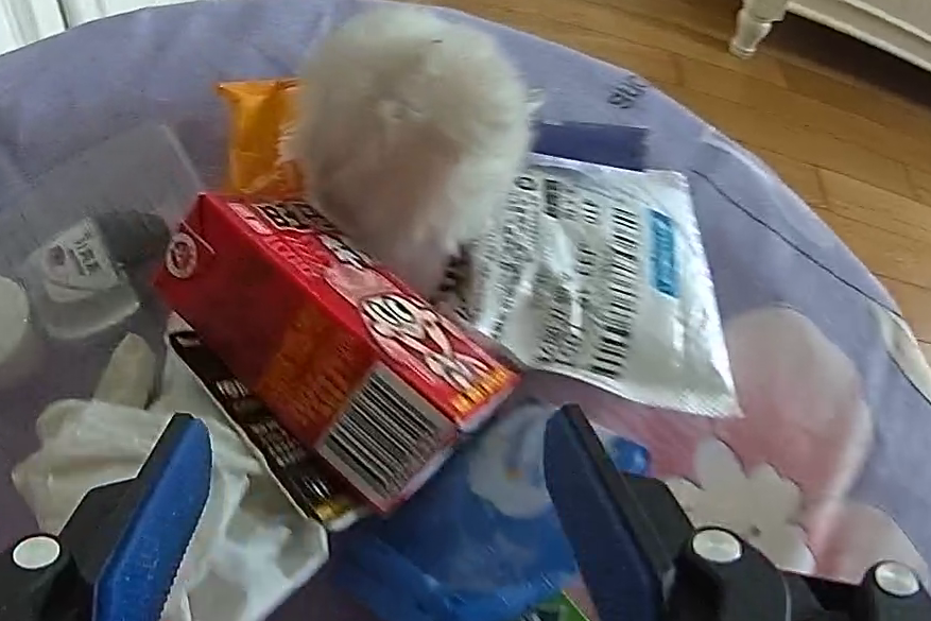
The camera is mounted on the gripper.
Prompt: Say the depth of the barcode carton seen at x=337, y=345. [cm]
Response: 14cm

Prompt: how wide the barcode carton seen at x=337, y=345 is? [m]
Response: 0.04m

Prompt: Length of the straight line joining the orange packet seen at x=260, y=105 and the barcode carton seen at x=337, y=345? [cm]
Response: 12cm

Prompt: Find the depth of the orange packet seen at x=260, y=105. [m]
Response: 0.23m

